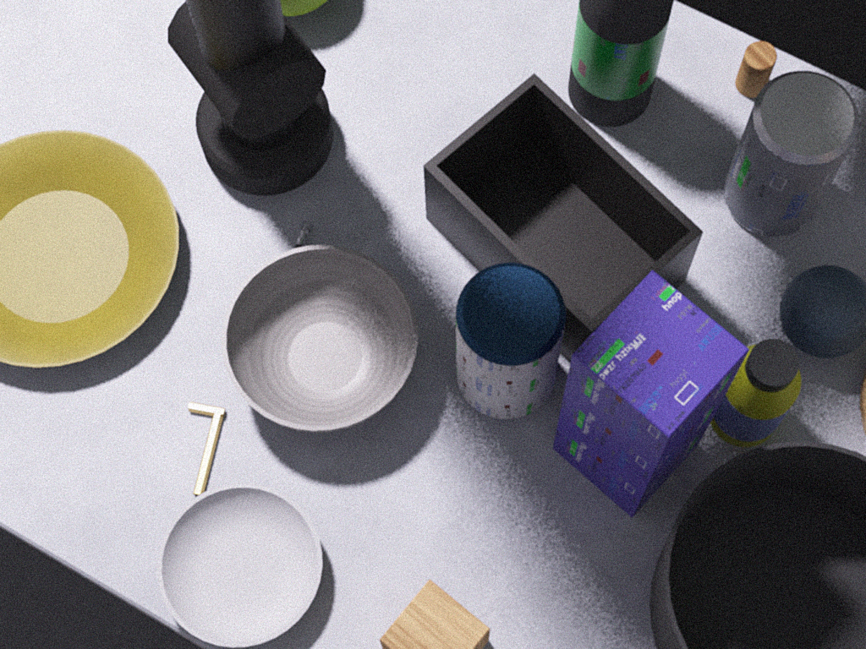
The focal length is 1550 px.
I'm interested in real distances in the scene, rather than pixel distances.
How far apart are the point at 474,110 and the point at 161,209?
0.763 ft

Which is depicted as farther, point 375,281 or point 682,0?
point 682,0

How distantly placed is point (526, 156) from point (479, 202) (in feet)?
0.158

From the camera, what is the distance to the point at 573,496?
100.9cm

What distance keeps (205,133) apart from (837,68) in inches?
35.06

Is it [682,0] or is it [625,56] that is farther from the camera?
[682,0]

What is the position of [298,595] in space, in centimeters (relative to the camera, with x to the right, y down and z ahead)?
(-8.5, 17.2, 97.9)

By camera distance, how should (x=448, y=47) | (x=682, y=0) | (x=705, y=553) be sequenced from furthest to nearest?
1. (x=682, y=0)
2. (x=448, y=47)
3. (x=705, y=553)

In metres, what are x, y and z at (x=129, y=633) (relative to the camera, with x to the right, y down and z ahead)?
(-0.358, 0.365, 1.828)

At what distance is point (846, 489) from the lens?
0.970 meters

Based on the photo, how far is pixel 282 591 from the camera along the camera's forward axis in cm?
98.7

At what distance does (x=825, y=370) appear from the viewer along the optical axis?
103.5 cm

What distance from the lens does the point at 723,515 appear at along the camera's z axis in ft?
3.277

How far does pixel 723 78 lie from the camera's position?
3.647 ft

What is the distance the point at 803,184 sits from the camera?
0.985 m

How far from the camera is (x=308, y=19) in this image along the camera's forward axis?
1134mm

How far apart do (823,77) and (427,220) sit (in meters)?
0.283

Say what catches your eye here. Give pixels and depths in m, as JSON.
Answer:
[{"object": "can", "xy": [790, 152], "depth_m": 0.956}, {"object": "bottle", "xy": [759, 395], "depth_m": 0.937}]
